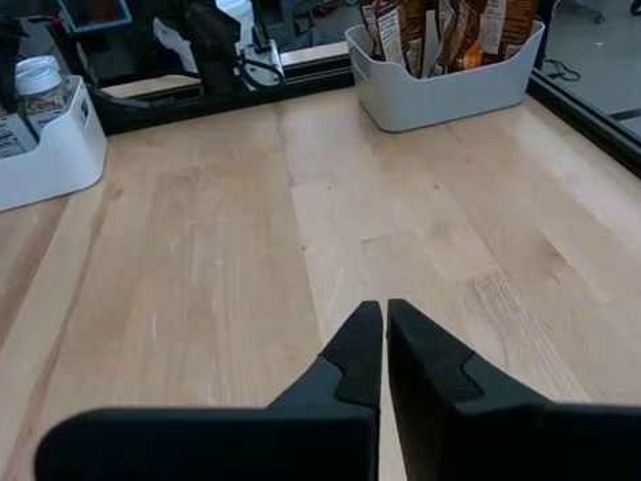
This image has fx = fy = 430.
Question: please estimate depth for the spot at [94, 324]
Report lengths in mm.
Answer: 333 mm

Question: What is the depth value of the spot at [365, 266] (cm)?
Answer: 33.6 cm

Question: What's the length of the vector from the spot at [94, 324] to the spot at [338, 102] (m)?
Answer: 0.387 m

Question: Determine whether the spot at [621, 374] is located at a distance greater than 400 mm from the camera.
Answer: nope

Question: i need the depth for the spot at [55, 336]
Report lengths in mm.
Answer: 330 mm

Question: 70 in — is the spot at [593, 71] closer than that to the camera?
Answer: nope

